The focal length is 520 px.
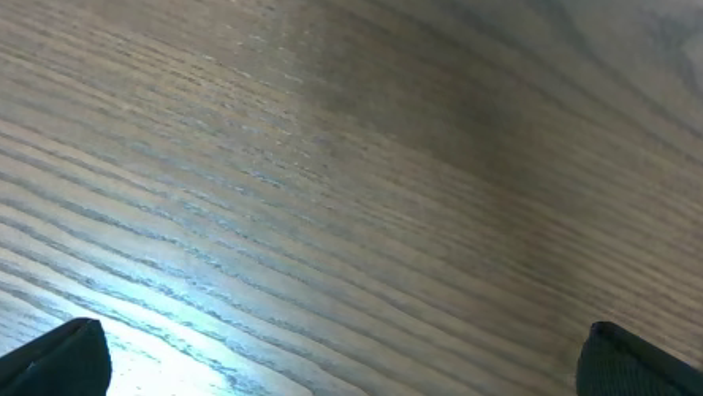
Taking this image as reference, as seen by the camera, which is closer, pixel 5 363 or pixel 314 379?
pixel 5 363

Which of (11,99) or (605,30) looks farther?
(605,30)

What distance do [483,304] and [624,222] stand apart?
88 millimetres

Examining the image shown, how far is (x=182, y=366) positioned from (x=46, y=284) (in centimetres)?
7.5

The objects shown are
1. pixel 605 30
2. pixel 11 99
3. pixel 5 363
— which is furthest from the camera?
pixel 605 30

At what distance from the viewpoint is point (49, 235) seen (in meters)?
0.239

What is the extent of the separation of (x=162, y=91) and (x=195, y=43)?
0.028 metres

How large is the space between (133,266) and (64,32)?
117mm

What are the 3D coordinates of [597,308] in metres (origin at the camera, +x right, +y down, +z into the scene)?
(0.129, 0.058, 0.276)

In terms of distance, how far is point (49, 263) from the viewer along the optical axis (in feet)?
0.787

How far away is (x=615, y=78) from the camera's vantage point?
0.273m

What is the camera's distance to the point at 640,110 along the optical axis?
27.5 centimetres

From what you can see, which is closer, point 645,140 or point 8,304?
point 8,304

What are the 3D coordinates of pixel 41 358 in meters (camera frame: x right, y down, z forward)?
(-0.046, 0.024, 0.077)

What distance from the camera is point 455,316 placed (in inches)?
10.49

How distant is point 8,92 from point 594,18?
0.297 meters

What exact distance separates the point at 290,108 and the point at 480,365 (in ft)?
0.531

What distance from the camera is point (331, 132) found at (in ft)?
0.835

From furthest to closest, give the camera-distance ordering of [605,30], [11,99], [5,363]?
[605,30], [11,99], [5,363]

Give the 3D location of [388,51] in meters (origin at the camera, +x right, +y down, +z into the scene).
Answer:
(0.019, -0.074, 0.256)

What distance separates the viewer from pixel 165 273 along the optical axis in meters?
0.247

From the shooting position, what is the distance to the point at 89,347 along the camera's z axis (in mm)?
91

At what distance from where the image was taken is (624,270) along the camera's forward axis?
0.277m
